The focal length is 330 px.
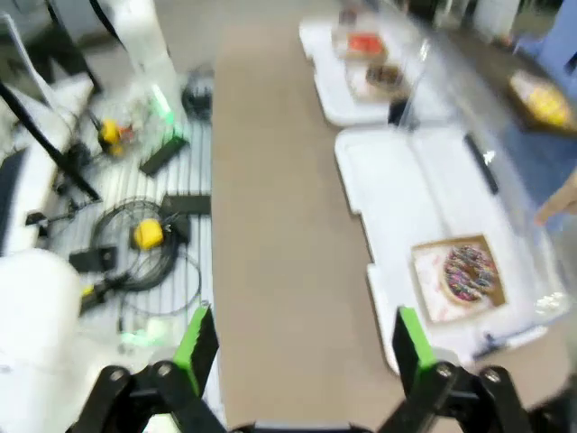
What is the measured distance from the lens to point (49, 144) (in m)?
0.481

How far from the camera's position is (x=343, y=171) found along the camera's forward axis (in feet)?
1.870

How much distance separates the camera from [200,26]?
2.620m

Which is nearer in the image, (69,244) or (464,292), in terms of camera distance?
(464,292)

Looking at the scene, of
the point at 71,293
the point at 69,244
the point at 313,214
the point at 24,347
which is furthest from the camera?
the point at 69,244

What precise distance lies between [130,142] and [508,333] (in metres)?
1.028

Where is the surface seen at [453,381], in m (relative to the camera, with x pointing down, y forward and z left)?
(0.047, 0.082, -0.048)

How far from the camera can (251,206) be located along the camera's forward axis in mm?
572

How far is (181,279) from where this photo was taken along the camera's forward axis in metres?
0.666

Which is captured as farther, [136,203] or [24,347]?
[136,203]

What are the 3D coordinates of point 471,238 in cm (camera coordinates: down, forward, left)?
(2.5, 49.1, -29.7)

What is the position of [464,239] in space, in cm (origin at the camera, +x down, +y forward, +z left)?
(2.6, 49.2, -28.5)

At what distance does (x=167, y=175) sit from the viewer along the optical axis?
0.799 meters

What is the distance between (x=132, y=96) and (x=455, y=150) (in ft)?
2.918

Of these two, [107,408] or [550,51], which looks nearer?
[107,408]

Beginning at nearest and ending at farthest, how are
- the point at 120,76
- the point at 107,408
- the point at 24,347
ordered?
the point at 107,408, the point at 24,347, the point at 120,76

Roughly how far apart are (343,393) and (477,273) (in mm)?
272

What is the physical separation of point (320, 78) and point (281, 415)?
0.694m

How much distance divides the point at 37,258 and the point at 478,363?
23.72 inches

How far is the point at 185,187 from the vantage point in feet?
2.546

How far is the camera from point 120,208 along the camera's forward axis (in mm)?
736

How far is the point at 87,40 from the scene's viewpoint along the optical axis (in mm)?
2780

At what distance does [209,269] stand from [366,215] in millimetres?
345
